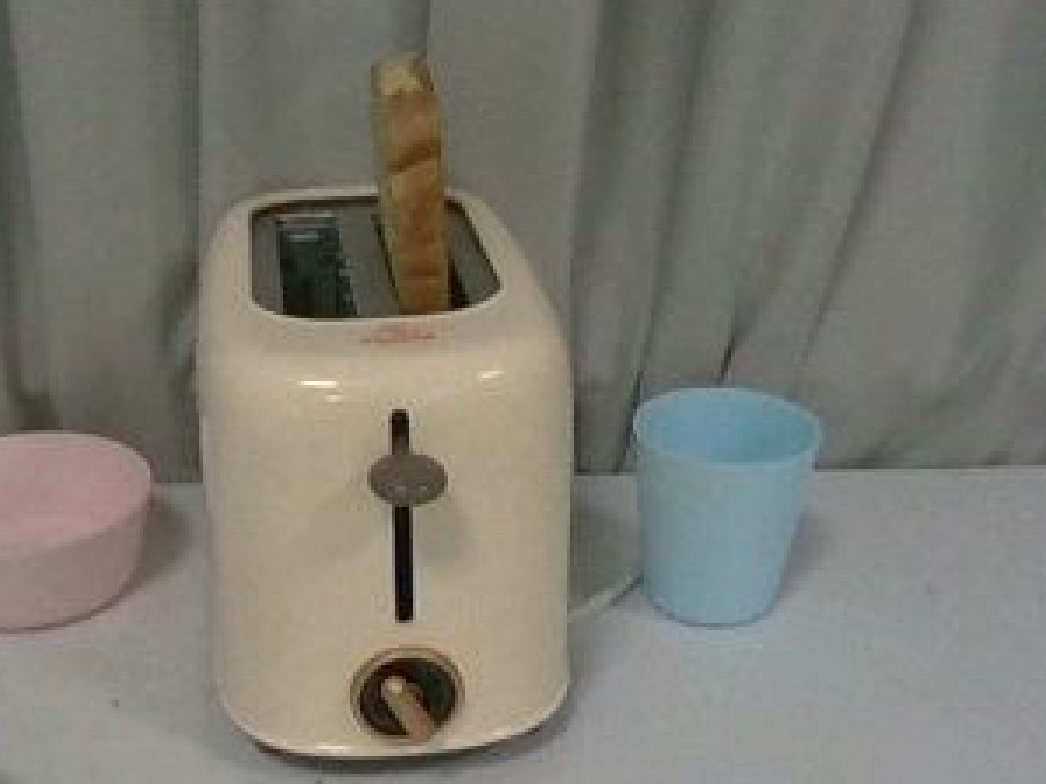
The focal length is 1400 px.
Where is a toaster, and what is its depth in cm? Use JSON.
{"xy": [386, 449], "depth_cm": 44.6}
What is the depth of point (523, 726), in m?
0.511
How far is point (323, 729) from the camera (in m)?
0.497
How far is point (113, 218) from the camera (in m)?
0.622
